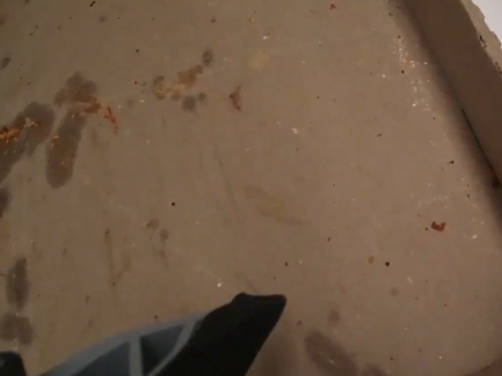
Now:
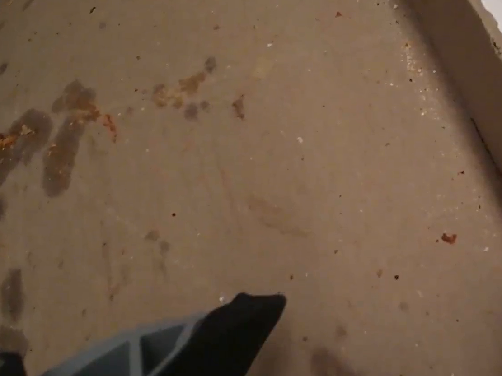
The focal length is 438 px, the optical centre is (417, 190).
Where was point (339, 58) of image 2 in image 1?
[335, 51]
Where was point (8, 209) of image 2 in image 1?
[13, 200]
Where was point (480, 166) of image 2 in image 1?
[471, 158]
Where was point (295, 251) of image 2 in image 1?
[289, 239]
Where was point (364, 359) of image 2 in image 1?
[354, 344]
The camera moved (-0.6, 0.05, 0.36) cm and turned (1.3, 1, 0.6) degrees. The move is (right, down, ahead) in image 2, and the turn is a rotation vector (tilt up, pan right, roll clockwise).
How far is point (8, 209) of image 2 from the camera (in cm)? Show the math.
Match in image 1: (13, 200)
Lens distortion: too large to triangulate
Depth ≈ 18.1 cm
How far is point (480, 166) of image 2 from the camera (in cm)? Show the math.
Match in image 1: (471, 158)
Lens distortion: small
Corrected for the turn = (471, 158) rotated by (-1.3, -1, -0.6) degrees = (463, 168)
Disparity in x = 463 - 480 = -17 px
Pixels from centre = 463 - 417 = 46 px
Depth = (focal length × move right - pixels from centre × move ahead) / disparity = (438 × (-0.6) - 46 × 0.36) / (-17) = (-262.8 - 16.56) / (-17) = -279.36 / (-17) = 16.4 cm
